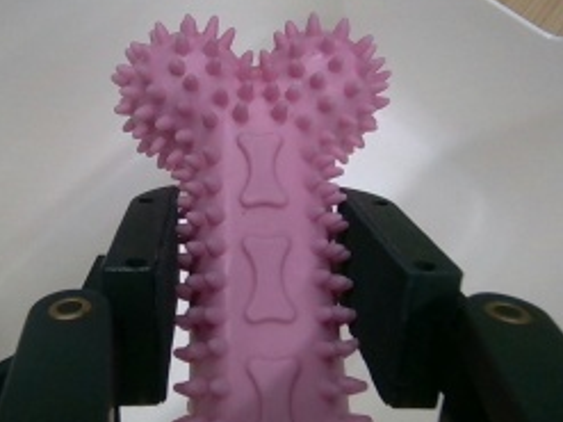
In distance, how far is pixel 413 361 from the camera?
0.252 feet

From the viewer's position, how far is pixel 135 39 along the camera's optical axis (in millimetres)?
192

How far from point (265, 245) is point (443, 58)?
17.8 cm

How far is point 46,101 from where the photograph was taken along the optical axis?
177 mm

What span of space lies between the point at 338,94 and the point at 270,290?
3.9 cm

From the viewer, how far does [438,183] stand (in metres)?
0.259

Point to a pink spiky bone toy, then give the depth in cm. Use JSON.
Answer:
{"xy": [256, 142], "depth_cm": 8.8}

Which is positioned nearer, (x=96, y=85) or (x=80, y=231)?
(x=96, y=85)

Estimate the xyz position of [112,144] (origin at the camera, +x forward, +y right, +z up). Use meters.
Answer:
(0.228, -0.081, 0.032)

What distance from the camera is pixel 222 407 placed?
7.1 cm

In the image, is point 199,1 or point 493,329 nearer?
point 493,329

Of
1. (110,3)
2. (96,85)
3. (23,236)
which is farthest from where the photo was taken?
(23,236)

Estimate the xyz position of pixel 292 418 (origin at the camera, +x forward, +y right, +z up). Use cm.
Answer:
(7.2, 0.1, -2.9)

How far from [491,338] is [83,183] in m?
0.203

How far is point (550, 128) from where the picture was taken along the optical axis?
0.703ft

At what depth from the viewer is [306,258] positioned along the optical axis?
83mm

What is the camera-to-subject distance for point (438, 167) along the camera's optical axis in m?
0.260

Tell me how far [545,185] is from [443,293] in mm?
175
